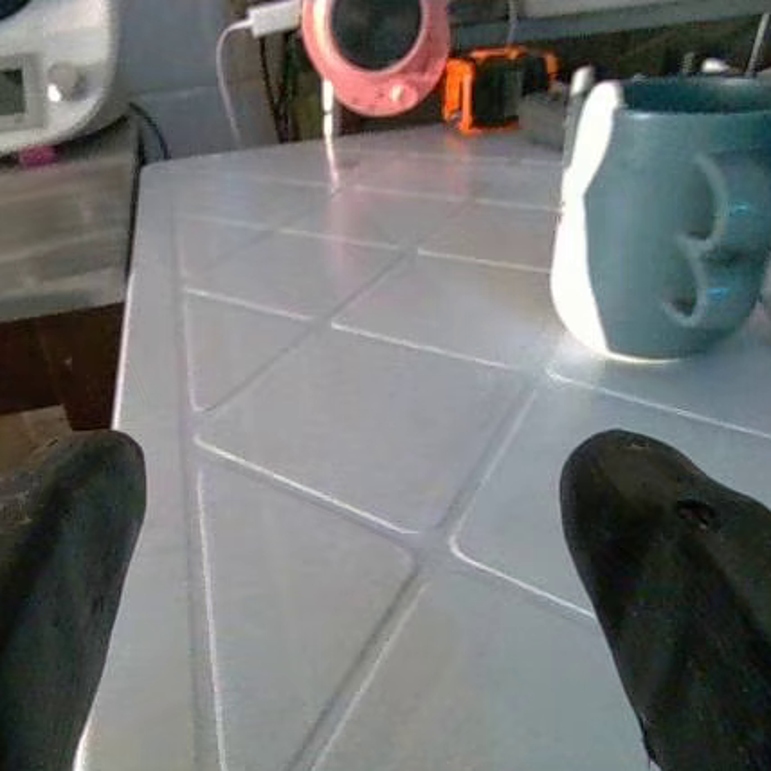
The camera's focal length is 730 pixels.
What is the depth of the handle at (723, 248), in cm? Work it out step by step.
True span ≈ 5.6 cm
Edge pixels: (706, 326), (745, 152)
Span in pixels = √((745 − 706)² + (326 − 152)²) = 178 px
Distance from the camera = focal length × true span / span in pixels = 730 × 5.6 / 178 = 23.0 cm
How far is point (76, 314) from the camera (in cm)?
43.9
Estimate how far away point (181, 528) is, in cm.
22.1
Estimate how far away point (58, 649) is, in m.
0.072
